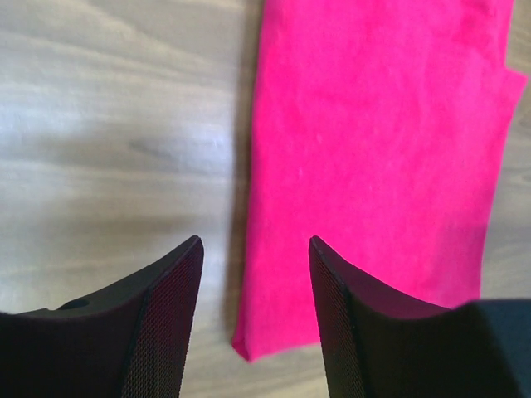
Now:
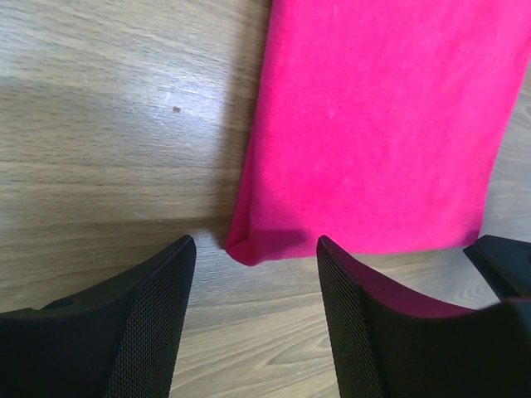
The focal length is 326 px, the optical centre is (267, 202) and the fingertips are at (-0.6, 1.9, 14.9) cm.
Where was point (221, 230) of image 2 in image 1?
[230, 333]
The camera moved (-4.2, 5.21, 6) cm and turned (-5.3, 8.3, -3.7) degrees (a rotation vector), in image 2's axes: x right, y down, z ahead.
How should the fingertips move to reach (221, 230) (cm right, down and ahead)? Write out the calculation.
In image 1: (230, 333)
Lens distortion: small
Corrected for the turn = (230, 333) rotated by (5.3, -8.3, 3.7) degrees = (176, 298)
Disparity in y = 298 - 230 = 68 px
Pixels from centre = 298 - 202 = 96 px
Depth = (focal length · move down - pixels from centre · move ahead) / disparity = (326 · 5.21 - 96 · 6) / 68 = (1698.46 - 576) / 68 = 1122.46 / 68 = 16.5 cm
Right of the camera = (x - centre x) · depth / focal length = (221 - 267) · 16.5 / 326 = -2.3 cm
Down from the camera = (y - centre y) · depth / focal length = (230 - 202) · 16.5 / 326 = 1.4 cm
Offset = (right, down, depth) - fingertips = (-2.3, 1.4, 16.5) - (-0.6, 1.9, 14.9) = (-1.7, -0.5, 1.6) cm
Is that point where the fingertips would close? maybe
